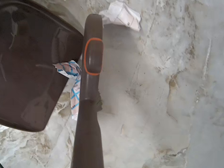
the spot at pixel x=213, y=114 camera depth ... 34.8 cm
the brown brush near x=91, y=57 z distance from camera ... 13.7 cm
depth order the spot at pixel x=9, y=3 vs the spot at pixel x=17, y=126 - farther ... The spot at pixel x=17, y=126
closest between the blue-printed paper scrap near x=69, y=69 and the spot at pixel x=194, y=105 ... The blue-printed paper scrap near x=69, y=69
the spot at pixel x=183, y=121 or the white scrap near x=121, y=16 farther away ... The spot at pixel x=183, y=121
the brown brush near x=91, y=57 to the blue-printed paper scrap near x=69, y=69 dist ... 10.5 cm
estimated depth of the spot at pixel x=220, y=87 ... 34.6 cm
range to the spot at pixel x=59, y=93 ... 24.4 cm
